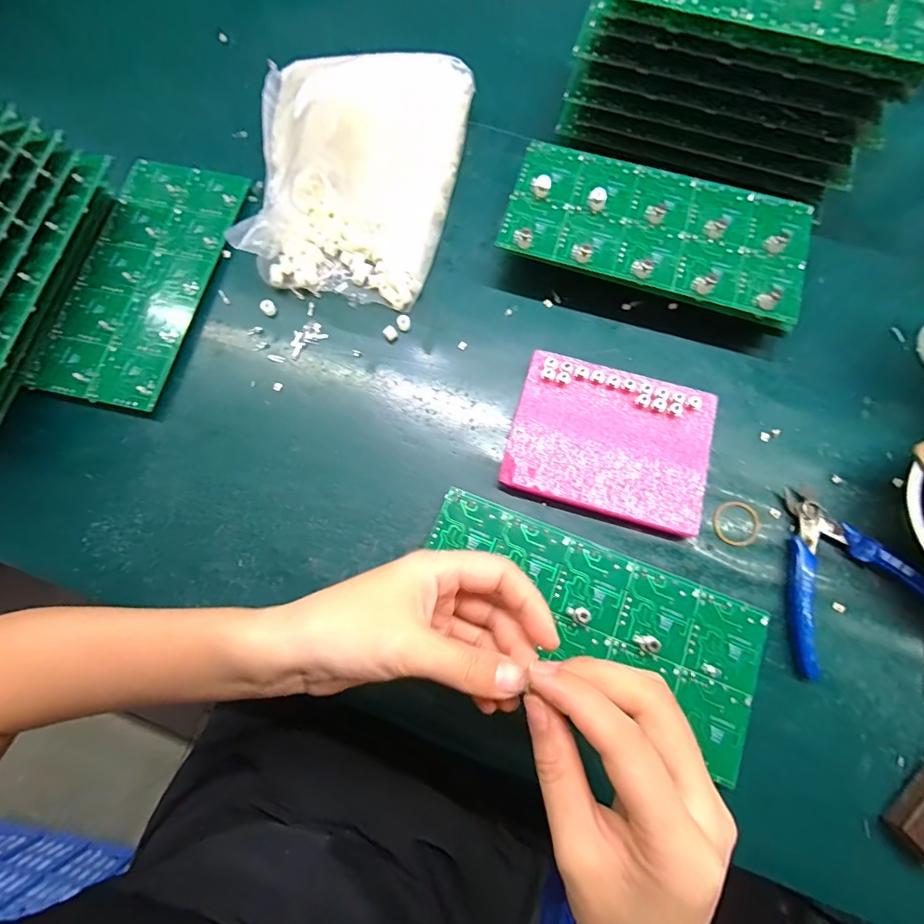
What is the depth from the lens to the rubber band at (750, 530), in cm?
31.4
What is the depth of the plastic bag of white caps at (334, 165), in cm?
36.0
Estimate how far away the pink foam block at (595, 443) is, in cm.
32.4
